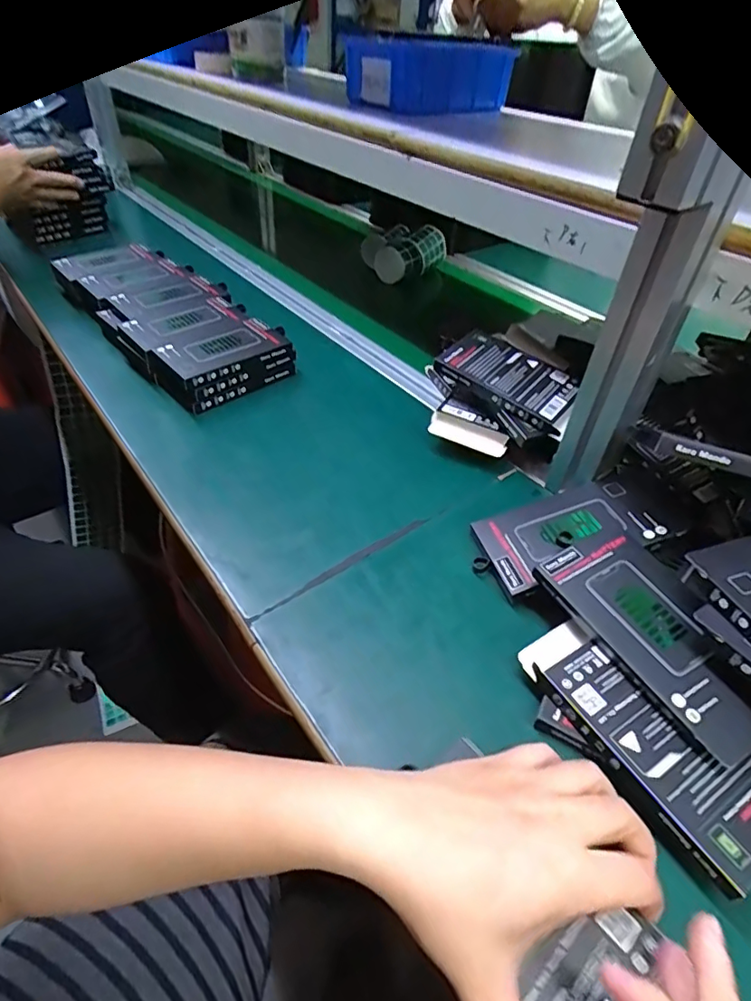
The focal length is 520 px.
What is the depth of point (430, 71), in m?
0.64
